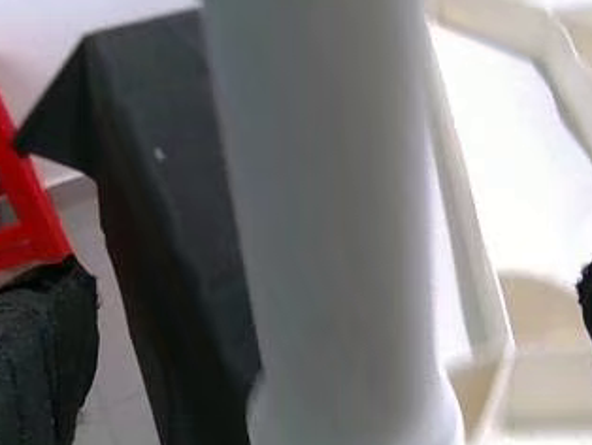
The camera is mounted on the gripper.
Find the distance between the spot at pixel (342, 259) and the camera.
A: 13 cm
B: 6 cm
A
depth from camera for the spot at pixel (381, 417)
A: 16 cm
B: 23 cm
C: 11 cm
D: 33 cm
A
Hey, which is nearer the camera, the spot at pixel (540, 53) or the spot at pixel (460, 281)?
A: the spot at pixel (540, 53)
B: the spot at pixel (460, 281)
B
